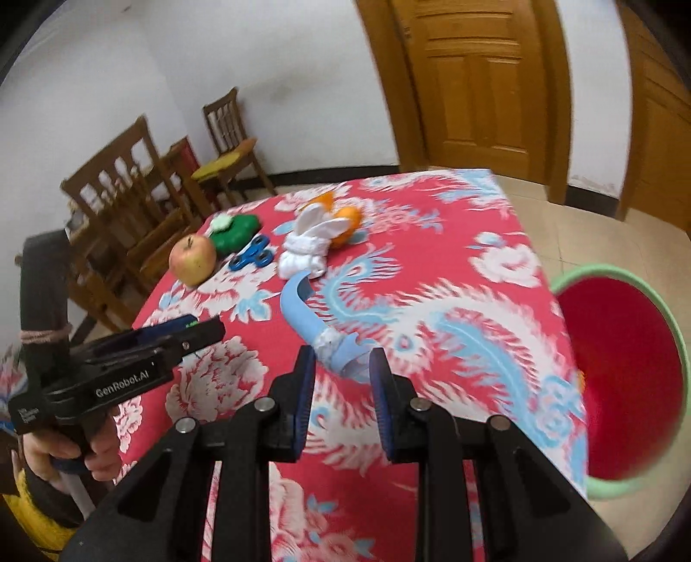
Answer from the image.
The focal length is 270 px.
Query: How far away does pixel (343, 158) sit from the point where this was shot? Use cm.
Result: It's about 159.2 centimeters away.
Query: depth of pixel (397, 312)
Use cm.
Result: About 22.2 centimeters from the camera.
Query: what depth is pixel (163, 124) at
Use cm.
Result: Depth: 178.6 centimeters.
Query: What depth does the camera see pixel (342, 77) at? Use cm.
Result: Roughly 114.2 centimeters from the viewpoint.
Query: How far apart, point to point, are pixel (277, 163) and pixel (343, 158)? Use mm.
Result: Roughly 598 millimeters.
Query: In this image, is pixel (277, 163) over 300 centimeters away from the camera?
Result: no
